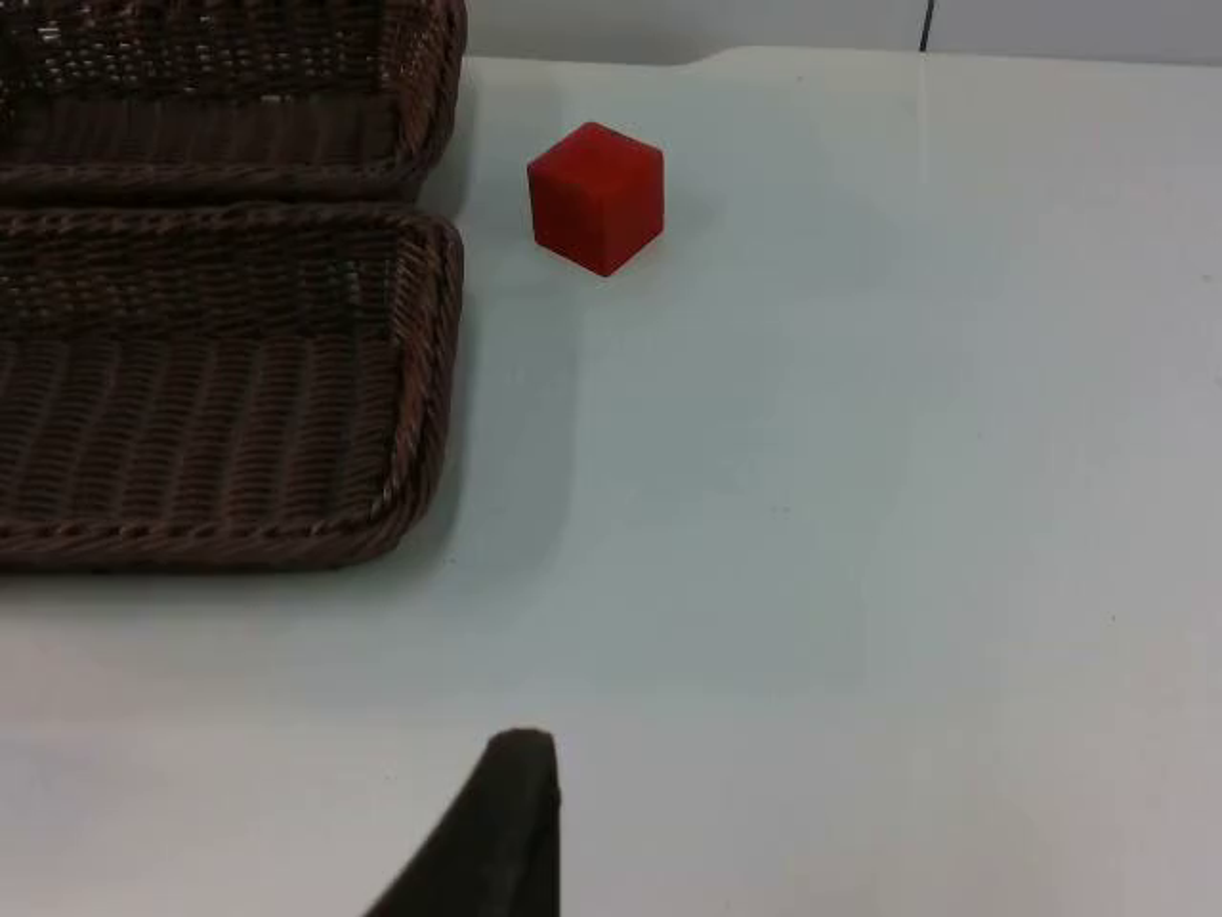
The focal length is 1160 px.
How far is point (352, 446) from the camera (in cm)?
50.6
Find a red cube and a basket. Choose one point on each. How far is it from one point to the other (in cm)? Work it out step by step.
Red cube: at (596, 186), depth: about 56.2 cm
Basket: at (226, 373), depth: about 53.7 cm
Difference across the image: about 19.3 cm
Depth difference = 56.2 - 53.7 = 2.5 cm
Distance = sqrt(difference across the image^2 + depth difference^2) = sqrt(19.3^2 + 2.5^2) = 19.5 cm
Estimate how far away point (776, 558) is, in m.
0.48
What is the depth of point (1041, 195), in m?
0.63
